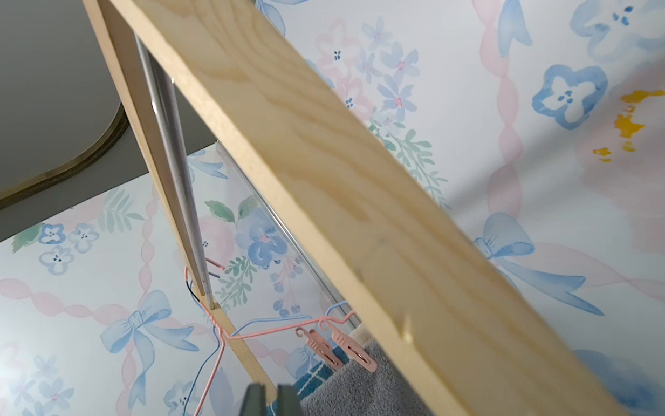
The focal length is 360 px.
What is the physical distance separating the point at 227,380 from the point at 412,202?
76.5 cm

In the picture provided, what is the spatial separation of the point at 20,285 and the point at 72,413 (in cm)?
25.2

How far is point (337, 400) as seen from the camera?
1.445 feet

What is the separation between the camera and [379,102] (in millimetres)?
574

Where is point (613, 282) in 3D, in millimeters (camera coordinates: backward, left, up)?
(-455, -304, -76)

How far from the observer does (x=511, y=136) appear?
0.459m

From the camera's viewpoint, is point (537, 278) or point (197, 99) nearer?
point (197, 99)

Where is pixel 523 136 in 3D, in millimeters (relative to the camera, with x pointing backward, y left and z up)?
(-450, -213, 77)

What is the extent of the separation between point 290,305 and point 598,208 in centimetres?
60.6

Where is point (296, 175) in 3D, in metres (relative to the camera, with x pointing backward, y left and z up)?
(-0.069, 0.007, 0.006)

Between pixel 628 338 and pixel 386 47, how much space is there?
17.20 inches

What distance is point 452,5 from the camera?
0.436m

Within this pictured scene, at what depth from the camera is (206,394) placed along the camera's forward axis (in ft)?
2.290

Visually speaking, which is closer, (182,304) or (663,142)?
(663,142)

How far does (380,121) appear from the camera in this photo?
1.928 feet

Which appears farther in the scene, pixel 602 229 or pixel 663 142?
pixel 602 229

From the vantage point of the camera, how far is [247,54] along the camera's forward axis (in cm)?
7.8

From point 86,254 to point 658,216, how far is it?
89.2 cm

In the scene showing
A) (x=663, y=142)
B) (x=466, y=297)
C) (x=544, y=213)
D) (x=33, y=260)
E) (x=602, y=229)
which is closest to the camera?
(x=466, y=297)

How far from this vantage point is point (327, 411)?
17.28 inches

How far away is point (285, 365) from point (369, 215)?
790 mm

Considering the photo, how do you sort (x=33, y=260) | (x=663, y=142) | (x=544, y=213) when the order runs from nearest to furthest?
(x=663, y=142) < (x=544, y=213) < (x=33, y=260)

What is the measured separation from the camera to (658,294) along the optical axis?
16.98 inches
